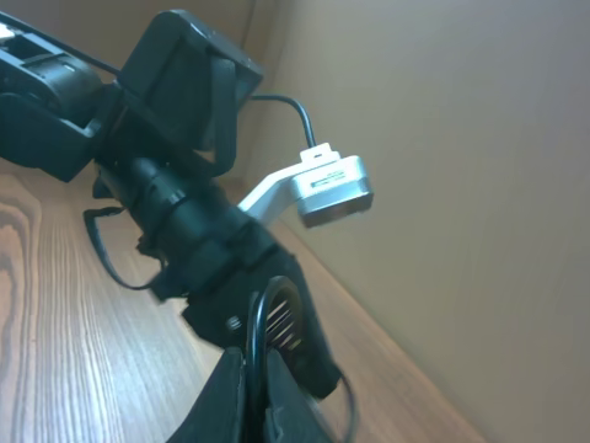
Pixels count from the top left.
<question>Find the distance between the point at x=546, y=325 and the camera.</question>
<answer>59.1 centimeters</answer>
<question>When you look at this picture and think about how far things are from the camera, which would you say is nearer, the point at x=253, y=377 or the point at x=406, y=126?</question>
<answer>The point at x=253, y=377</answer>
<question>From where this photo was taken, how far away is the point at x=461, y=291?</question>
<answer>68.4 centimeters</answer>
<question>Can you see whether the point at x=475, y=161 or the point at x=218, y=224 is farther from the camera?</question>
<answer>The point at x=475, y=161</answer>
